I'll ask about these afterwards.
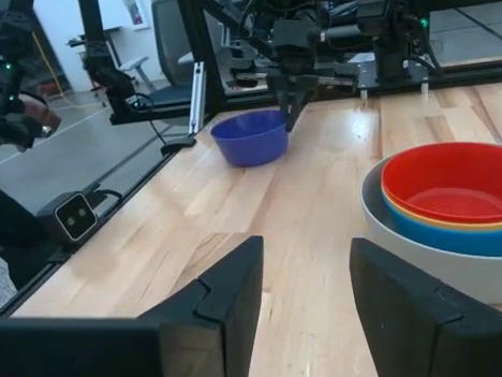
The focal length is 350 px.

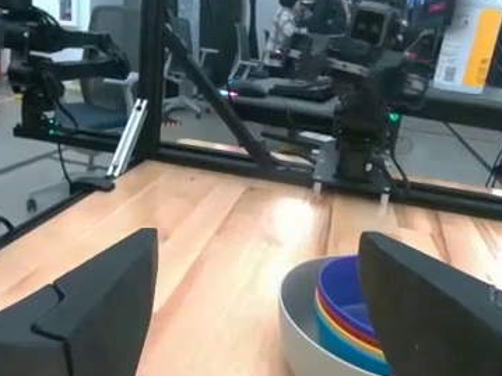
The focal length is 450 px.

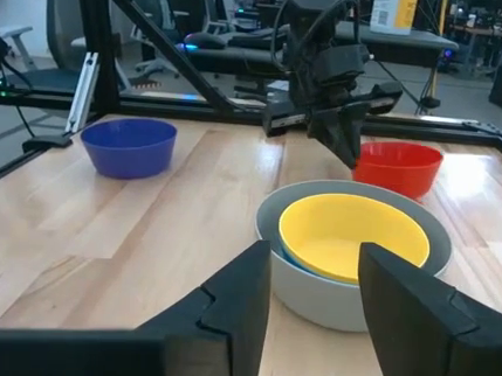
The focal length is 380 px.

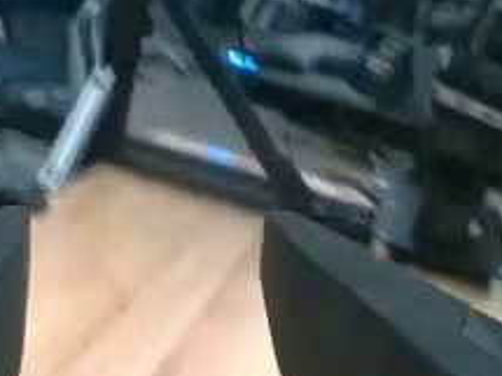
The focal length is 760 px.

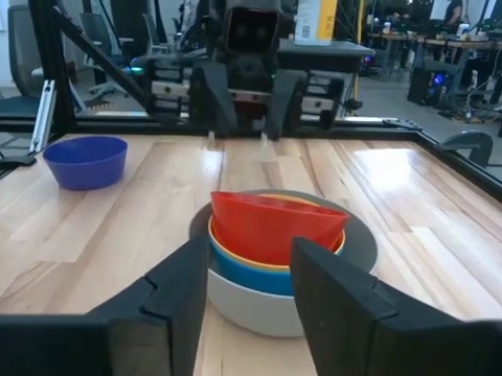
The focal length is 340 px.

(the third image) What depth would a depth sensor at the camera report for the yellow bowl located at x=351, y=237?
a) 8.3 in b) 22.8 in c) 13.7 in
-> c
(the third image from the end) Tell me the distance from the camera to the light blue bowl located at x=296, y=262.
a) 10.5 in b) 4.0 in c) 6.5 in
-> a
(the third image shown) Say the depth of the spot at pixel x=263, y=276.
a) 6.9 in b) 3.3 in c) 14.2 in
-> b
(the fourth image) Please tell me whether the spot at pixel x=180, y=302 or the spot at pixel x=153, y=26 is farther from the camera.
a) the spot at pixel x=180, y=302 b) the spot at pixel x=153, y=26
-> b
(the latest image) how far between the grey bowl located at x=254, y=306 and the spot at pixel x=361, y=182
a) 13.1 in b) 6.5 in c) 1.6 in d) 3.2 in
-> a
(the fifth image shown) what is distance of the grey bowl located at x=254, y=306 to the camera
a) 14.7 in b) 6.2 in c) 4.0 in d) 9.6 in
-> d
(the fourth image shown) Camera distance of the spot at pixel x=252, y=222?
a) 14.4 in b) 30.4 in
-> b
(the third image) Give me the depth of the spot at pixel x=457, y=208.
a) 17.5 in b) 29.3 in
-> a
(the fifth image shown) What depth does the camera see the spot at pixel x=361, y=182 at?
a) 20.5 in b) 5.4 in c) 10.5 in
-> a
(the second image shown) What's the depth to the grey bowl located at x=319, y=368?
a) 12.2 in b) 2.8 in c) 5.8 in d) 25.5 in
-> a
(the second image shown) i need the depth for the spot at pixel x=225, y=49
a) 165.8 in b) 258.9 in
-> a
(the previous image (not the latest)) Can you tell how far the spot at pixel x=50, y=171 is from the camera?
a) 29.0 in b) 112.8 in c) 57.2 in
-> a
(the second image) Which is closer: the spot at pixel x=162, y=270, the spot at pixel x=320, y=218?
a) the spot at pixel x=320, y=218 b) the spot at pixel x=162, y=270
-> b
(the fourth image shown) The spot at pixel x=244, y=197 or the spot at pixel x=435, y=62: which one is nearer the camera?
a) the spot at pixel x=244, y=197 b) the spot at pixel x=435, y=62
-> b
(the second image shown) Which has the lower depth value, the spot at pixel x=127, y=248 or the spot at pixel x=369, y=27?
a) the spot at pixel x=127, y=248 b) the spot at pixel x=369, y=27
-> a
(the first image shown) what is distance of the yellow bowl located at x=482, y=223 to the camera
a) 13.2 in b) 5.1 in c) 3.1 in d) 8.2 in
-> d
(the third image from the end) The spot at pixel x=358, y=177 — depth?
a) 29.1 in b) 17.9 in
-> b
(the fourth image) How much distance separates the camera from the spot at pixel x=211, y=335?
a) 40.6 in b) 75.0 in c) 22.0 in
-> c
